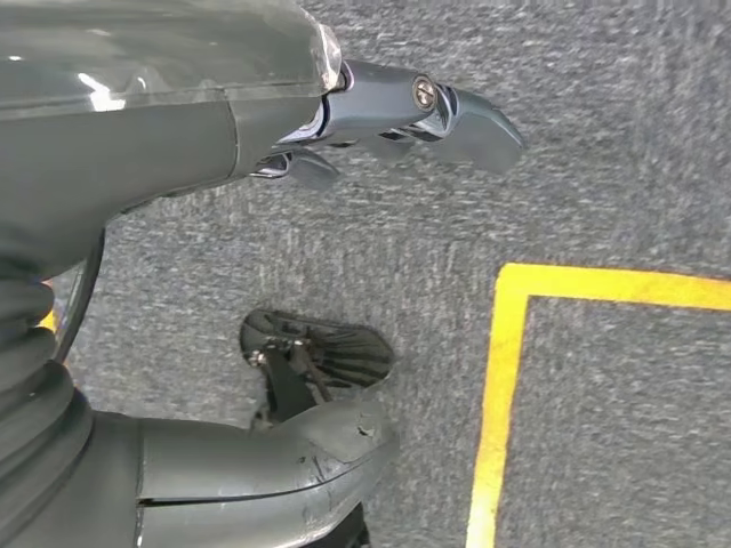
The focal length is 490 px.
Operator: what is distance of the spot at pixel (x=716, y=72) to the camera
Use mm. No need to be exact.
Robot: I'd estimate 335mm.
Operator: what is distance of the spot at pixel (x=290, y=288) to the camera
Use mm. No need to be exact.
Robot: I'd estimate 442mm.
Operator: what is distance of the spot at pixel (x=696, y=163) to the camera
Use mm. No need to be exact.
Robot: I'd estimate 356mm.
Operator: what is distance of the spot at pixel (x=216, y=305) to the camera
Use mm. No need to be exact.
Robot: I'd estimate 460mm.
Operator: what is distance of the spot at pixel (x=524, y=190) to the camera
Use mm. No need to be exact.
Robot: I'd estimate 383mm.
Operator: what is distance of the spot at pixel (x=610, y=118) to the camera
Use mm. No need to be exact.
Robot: I'd estimate 356mm.
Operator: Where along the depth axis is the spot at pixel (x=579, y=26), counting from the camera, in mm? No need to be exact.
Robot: It's 340mm away.
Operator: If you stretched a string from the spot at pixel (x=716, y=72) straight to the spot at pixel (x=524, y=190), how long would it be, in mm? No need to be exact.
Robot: It's about 155mm.
